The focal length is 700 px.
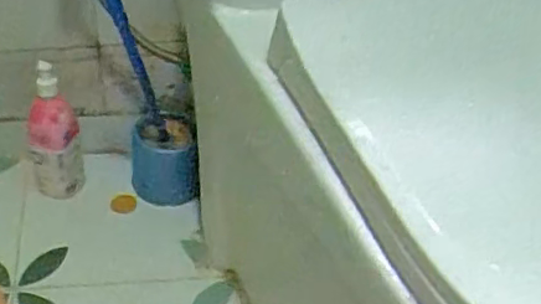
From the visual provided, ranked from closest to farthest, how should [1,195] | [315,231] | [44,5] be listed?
[315,231]
[44,5]
[1,195]

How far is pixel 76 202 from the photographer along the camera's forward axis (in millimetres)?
1016

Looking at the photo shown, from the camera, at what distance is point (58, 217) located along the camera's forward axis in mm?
1023

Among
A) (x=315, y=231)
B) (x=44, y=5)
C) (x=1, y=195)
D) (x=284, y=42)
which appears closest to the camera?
(x=284, y=42)

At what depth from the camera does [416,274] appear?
1.448 ft

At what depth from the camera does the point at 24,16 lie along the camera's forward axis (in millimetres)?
1014

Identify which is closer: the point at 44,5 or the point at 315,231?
the point at 315,231

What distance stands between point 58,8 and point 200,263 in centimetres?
41.7

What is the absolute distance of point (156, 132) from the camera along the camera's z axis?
1036 mm

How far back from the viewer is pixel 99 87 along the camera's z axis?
1.043 metres

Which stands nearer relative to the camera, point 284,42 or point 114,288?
point 284,42

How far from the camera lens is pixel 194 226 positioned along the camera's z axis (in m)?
1.000

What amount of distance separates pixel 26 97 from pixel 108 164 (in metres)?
0.170

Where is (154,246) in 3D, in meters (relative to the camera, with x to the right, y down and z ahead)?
(-0.165, 0.134, 0.982)

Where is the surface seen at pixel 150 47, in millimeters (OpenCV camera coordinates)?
(-169, -147, 977)

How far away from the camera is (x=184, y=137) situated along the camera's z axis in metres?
1.022

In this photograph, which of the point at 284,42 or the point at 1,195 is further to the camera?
the point at 1,195

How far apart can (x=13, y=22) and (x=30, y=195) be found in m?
0.268

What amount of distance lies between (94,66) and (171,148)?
0.168 metres

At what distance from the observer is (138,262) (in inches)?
37.92

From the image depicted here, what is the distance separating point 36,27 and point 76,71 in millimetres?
88

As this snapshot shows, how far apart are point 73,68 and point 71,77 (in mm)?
19

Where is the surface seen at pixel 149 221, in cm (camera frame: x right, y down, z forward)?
(-17.7, 10.2, 101.2)
